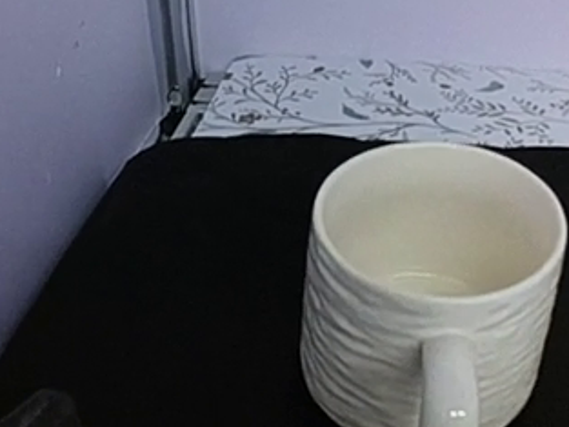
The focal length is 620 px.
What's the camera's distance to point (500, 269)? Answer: Point (500, 269) sits about 24.3 cm away.
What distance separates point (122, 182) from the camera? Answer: The depth is 38.5 cm.
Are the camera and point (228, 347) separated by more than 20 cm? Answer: Yes
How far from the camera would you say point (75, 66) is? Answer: The camera is 37.4 cm from point (75, 66).
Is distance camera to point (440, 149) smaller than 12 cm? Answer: No
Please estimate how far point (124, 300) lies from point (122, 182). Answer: My estimate is 10.8 cm.
